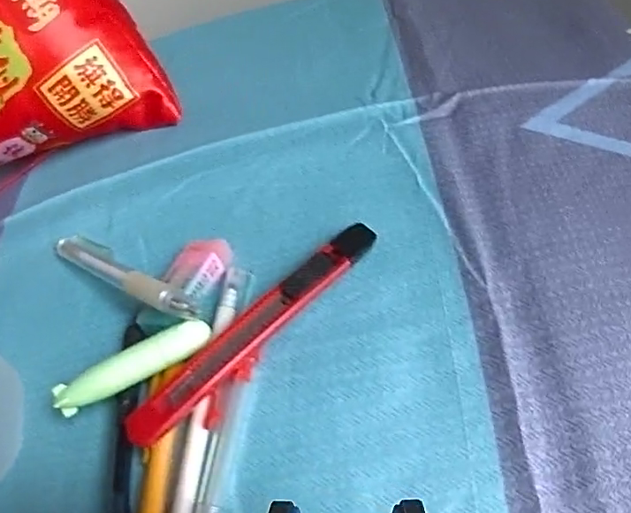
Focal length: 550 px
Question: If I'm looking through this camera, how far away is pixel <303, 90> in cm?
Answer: 30.4 cm

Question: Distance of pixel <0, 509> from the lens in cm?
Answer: 19.1 cm

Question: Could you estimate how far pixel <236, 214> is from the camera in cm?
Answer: 25.5 cm

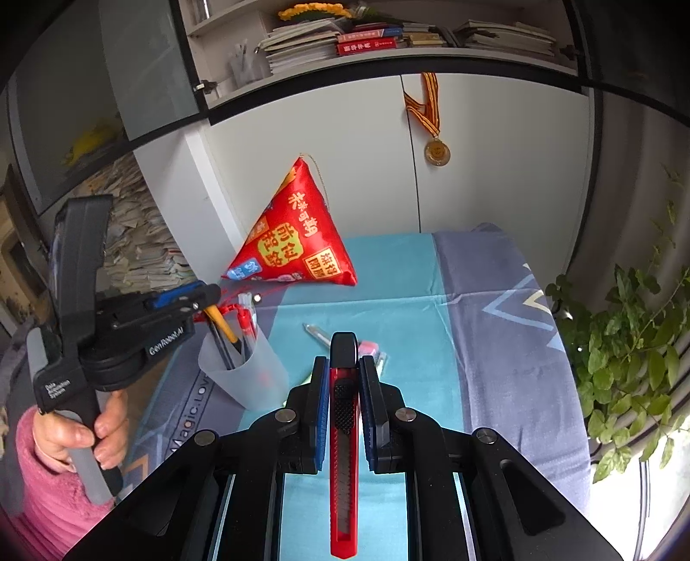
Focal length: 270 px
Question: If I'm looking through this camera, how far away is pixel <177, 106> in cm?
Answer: 44.1 cm

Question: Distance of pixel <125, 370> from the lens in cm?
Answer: 9.9 cm

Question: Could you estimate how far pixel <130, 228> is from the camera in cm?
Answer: 87.9 cm

